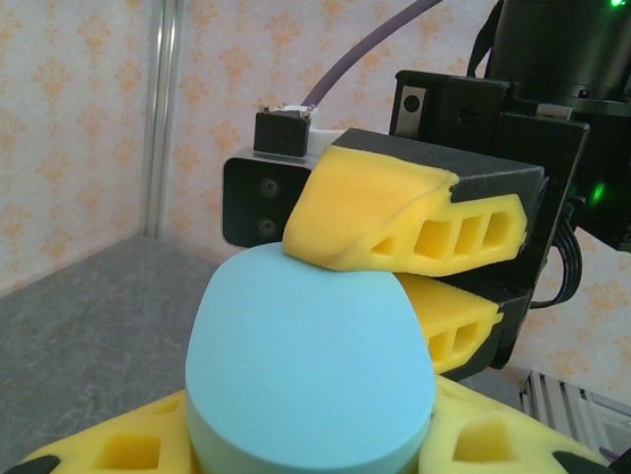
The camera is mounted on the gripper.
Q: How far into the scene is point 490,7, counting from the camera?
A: Estimated at 23.0 in.
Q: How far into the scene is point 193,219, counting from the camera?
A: Estimated at 33.5 in.
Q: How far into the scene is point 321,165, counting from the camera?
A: Estimated at 4.2 in.
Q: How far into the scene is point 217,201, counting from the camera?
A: Estimated at 32.3 in.
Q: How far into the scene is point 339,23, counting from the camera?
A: Estimated at 25.7 in.
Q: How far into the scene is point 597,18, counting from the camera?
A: Estimated at 7.0 in.
